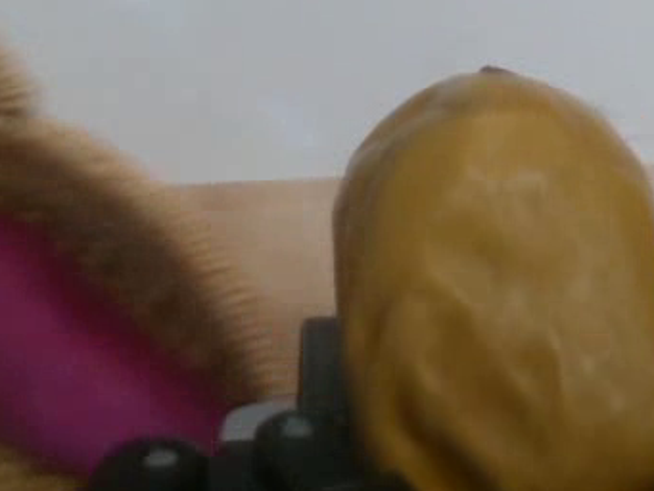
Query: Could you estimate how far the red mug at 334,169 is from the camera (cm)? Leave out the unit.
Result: not visible
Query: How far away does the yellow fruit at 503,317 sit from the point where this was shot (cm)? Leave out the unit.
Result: 14.0
